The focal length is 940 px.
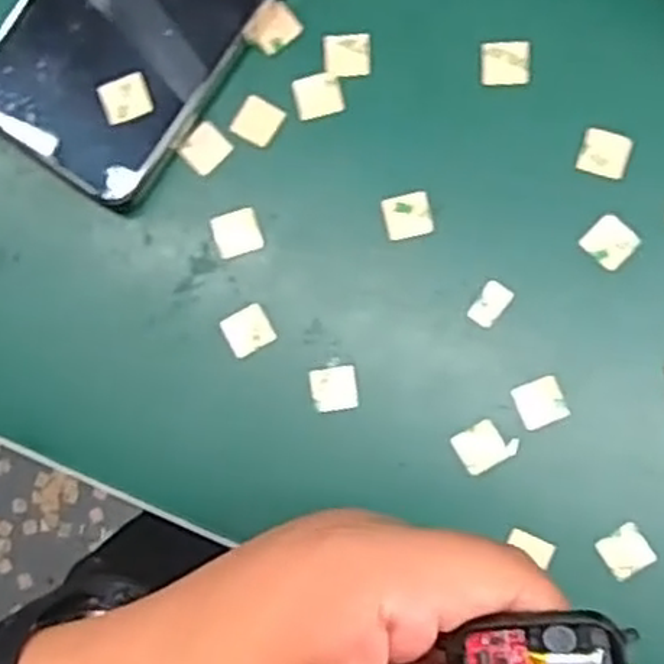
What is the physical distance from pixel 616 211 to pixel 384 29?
0.356 feet

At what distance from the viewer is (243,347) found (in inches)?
13.53

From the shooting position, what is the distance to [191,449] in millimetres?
342

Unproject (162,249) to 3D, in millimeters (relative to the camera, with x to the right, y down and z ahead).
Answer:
(-63, -30, 352)

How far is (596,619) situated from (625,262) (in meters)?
0.150

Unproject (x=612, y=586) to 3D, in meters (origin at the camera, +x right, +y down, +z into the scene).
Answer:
(0.099, 0.090, 0.326)

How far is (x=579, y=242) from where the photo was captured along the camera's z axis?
340mm

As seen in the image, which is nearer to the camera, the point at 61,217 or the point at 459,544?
the point at 459,544

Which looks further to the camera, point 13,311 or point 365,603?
point 13,311

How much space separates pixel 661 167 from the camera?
340mm

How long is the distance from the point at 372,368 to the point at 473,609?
0.424ft

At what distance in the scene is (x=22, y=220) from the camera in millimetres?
358

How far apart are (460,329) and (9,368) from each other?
0.553ft

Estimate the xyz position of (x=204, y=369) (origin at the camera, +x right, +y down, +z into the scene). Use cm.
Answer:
(-4.7, 1.4, 34.5)

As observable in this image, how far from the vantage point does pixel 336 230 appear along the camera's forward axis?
1.142ft

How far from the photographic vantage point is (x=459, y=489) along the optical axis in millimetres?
333

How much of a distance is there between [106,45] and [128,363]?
0.117 meters

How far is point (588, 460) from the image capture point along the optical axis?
33.2 cm

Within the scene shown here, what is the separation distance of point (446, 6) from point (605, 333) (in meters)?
0.134

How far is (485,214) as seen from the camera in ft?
1.128

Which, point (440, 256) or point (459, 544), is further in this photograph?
point (440, 256)
